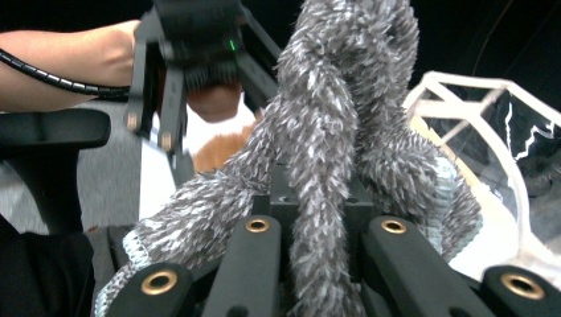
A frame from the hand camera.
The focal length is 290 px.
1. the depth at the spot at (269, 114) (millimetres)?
Around 102 millimetres.
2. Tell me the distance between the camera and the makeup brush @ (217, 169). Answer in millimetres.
No makeup brush in view, so I can't say.
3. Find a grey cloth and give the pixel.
(324, 126)
